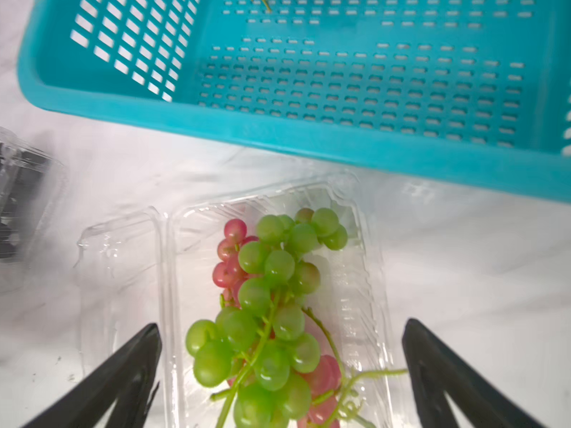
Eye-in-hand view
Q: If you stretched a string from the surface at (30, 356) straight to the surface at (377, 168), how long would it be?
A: 36.2 cm
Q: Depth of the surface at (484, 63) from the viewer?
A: 17.5 cm
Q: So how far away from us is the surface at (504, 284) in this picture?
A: 16.2 cm
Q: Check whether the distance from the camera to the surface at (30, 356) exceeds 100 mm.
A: yes
